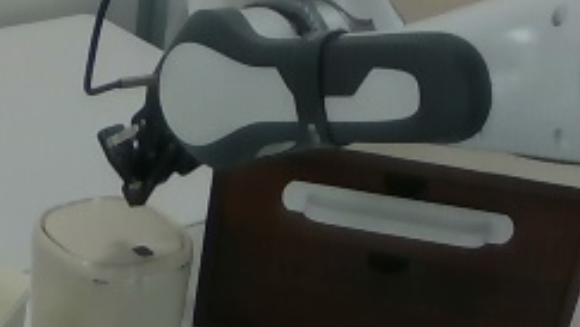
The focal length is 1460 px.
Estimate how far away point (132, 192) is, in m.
1.231
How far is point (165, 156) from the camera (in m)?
1.173
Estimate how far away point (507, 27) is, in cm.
77.7
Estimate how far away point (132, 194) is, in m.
1.234
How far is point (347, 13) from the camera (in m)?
0.949
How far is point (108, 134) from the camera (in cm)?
115.1
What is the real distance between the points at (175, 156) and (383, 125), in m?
0.380
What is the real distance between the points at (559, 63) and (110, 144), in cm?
45.8
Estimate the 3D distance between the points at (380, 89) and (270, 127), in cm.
9.0
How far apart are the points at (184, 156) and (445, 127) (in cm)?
40.8
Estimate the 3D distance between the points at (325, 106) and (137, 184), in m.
0.388
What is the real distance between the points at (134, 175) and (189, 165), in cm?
5.3
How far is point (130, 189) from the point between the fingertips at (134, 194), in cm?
2.4
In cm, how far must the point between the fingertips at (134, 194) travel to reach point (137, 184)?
3.0
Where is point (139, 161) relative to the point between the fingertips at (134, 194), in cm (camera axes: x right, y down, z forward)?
0.4, -2.2, -4.9
